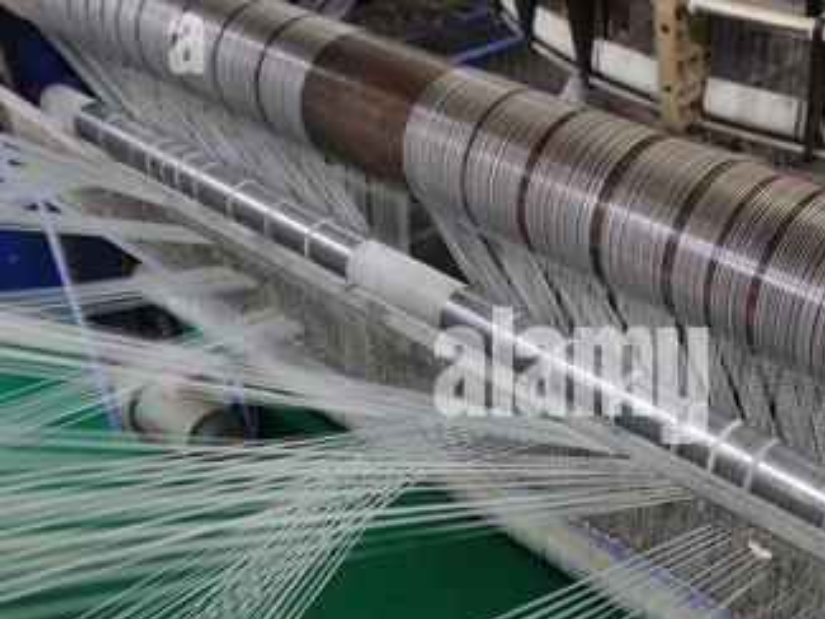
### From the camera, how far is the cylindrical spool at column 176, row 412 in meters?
1.96 m from the camera.

